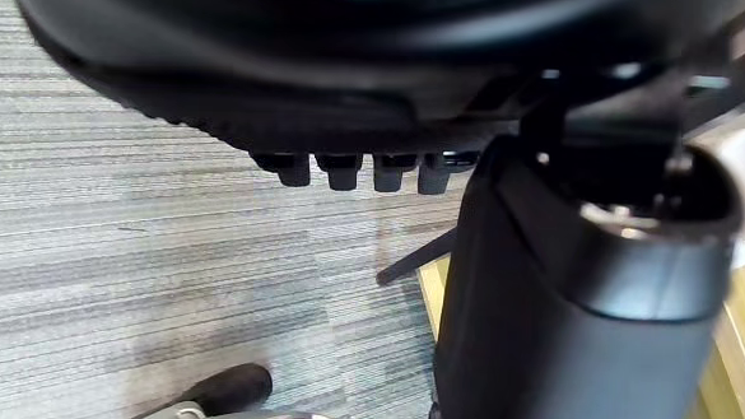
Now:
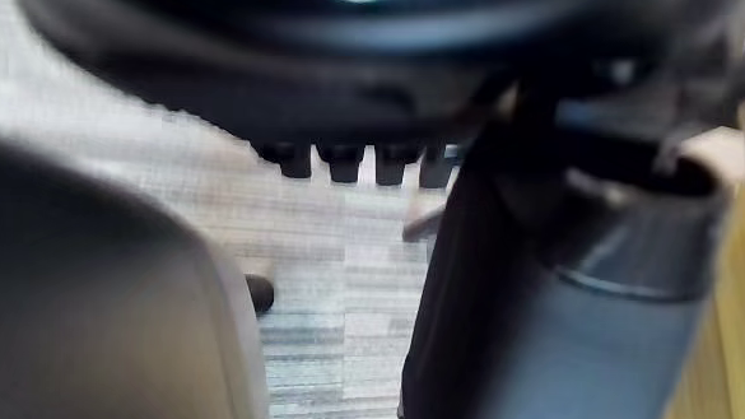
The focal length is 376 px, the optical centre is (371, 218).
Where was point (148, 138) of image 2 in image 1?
[105, 250]
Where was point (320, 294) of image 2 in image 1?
[313, 361]
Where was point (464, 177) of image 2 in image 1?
on the gripper
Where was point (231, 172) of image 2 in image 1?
[198, 263]
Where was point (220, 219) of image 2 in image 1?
[198, 314]
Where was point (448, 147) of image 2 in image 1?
on the gripper
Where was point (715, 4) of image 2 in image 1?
on the gripper
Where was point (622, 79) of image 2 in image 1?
on the gripper
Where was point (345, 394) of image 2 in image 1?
out of view
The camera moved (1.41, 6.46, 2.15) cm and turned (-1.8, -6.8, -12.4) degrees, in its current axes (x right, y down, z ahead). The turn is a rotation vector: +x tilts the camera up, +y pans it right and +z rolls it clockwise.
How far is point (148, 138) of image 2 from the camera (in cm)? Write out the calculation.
Same point in image 1: (105, 250)
Lens distortion: small
Without the rotation = (105, 250) rotated by (1.8, 6.8, 12.4) degrees = (167, 187)
Disparity in y = 187 - 138 = 49 px
Pixels from centre = 187 - 218 = -31 px
Depth = (focal length * move down - pixels from centre * move ahead) / disparity = (376 * 6.46 - (-31) * 2.15) / 49 = (2428.96 - (-66.65)) / 49 = 2495.61 / 49 = 50.9 cm
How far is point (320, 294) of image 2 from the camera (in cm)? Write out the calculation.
Same point in image 1: (313, 361)
Lens distortion: small
Without the rotation = (313, 361) rotated by (1.8, 6.8, 12.4) degrees = (331, 335)
Disparity in y = 335 - 294 = 41 px
Pixels from centre = 335 - 218 = 117 px
Depth = (focal length * move down - pixels from centre * move ahead) / disparity = (376 * 6.46 - 117 * 2.15) / 41 = (2428.96 - 251.55) / 41 = 2177.41 / 41 = 53.1 cm
